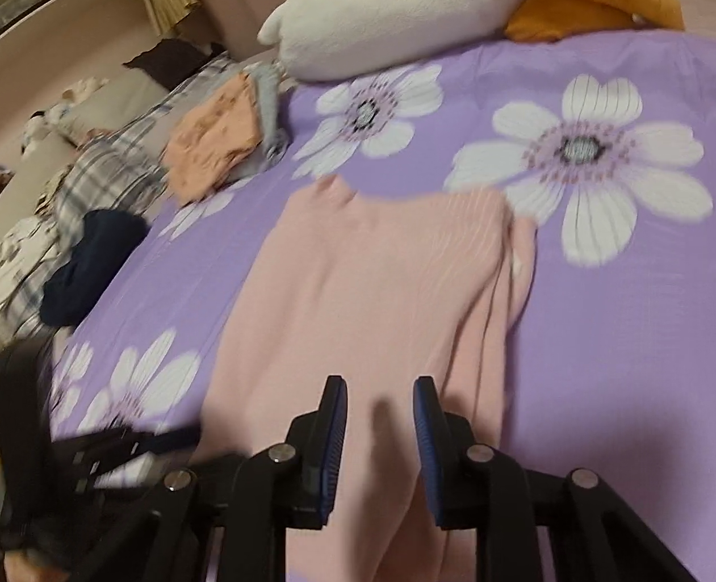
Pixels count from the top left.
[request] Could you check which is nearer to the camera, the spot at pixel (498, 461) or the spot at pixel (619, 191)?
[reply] the spot at pixel (498, 461)
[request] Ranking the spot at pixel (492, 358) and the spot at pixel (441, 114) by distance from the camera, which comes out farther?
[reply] the spot at pixel (441, 114)
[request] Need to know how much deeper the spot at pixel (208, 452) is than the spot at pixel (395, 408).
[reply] ~5.7 centimetres
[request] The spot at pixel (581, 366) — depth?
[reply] ~14.2 centimetres
